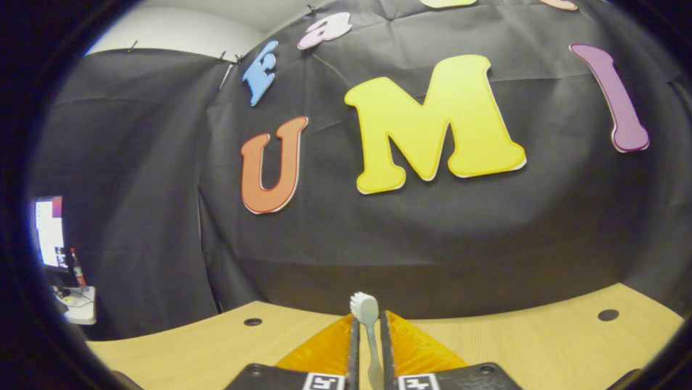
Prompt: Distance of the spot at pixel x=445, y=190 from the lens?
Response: 42.5 cm

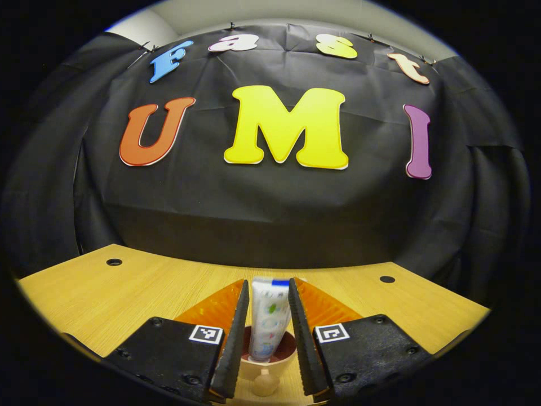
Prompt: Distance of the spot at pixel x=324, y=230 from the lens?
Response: 47.9 cm

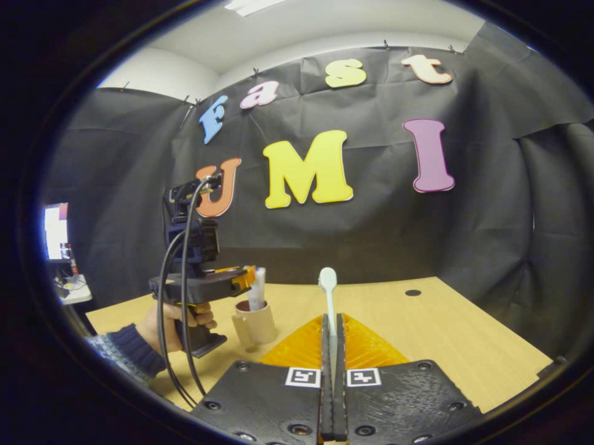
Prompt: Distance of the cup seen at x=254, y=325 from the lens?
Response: 33.4 cm

